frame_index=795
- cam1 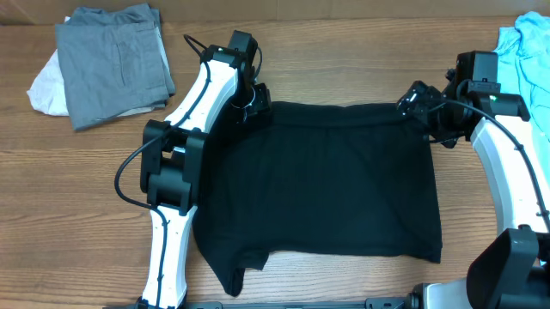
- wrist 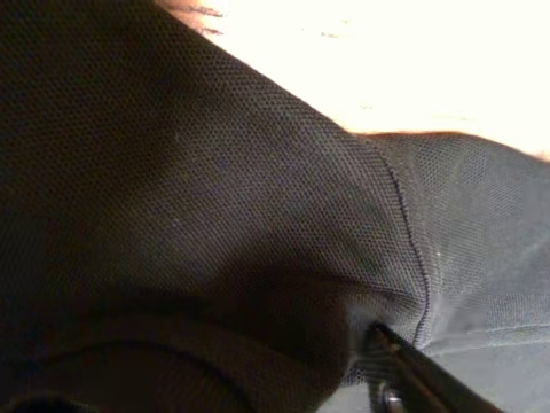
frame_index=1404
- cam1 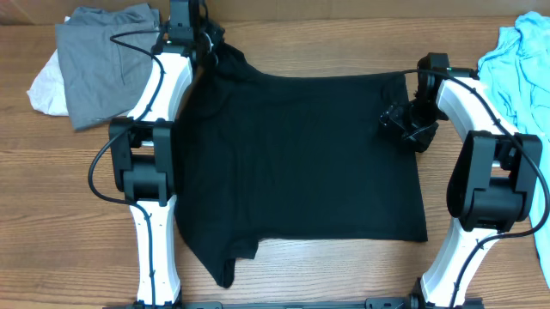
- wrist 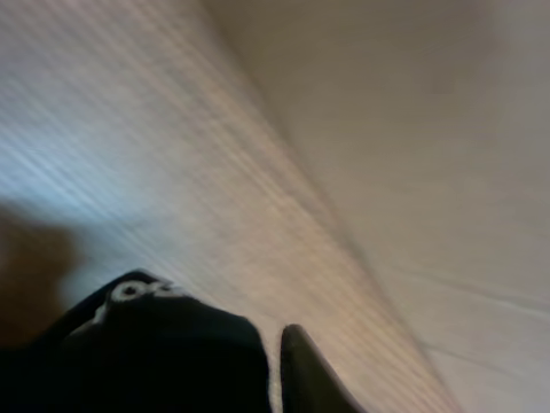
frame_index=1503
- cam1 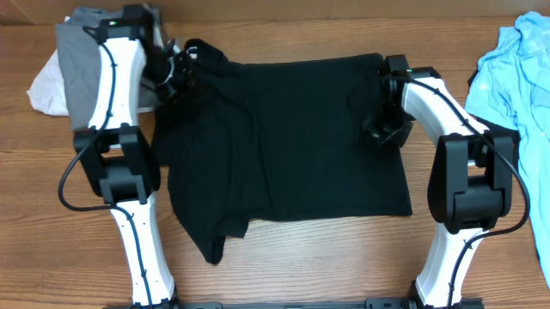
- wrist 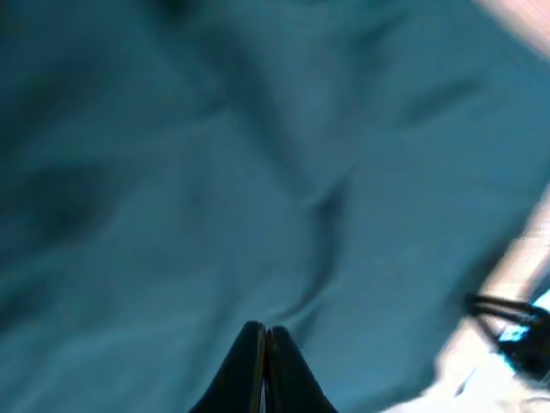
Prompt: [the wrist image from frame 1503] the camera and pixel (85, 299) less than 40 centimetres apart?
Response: yep

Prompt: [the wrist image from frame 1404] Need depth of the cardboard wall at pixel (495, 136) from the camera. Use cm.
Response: 13.4 centimetres

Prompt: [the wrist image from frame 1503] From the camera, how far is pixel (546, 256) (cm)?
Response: 53.3 centimetres

